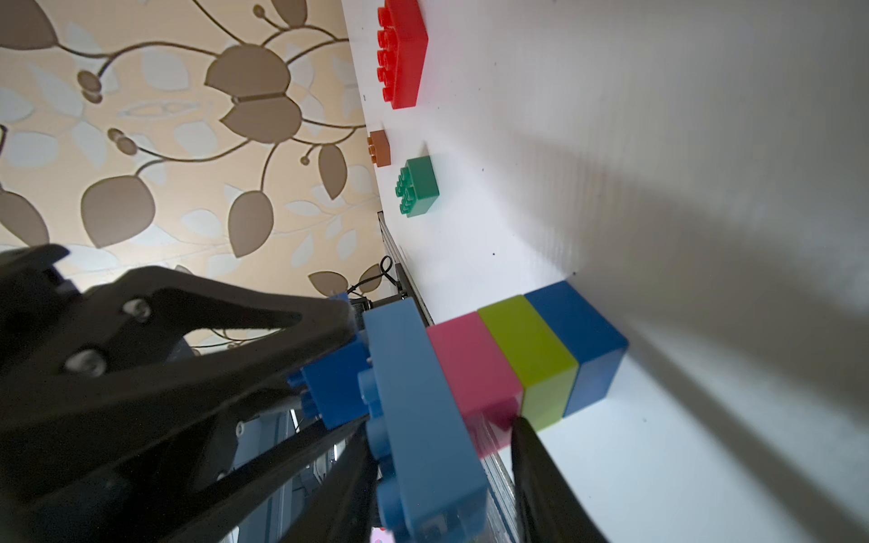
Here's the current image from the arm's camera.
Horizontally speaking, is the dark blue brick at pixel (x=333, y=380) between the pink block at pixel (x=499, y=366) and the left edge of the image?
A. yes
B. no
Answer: A
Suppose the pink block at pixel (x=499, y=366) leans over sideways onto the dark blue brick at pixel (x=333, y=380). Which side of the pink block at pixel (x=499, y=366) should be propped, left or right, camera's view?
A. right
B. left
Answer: B
